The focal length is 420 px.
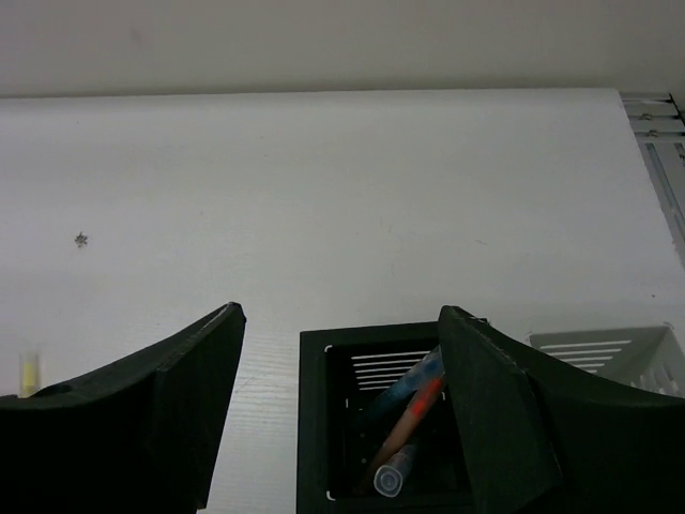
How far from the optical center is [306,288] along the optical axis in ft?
1.333

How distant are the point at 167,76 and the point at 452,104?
393 mm

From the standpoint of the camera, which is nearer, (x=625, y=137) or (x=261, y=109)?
(x=625, y=137)

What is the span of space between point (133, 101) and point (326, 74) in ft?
0.953

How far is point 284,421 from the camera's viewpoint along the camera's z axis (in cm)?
34.0

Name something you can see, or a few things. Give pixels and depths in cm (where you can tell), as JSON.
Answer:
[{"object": "white slotted box", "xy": [599, 348], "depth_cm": 24.4}, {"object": "black mesh organiser", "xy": [313, 418]}]

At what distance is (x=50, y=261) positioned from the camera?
18.15 inches

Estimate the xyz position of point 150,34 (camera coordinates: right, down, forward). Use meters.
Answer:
(-0.242, -0.283, 0.536)

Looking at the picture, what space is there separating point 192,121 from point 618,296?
53.4 cm

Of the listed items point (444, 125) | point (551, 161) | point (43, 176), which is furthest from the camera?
point (43, 176)

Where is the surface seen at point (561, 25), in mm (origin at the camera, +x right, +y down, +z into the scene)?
(250, -258, 467)

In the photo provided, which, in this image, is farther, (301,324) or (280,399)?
(301,324)

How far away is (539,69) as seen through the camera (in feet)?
1.687

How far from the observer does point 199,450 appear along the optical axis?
4.23 inches

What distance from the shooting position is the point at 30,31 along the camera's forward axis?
1.815 feet

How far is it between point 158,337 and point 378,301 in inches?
8.21

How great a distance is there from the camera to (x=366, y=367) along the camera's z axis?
9.99 inches

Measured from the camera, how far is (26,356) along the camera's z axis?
0.399 meters
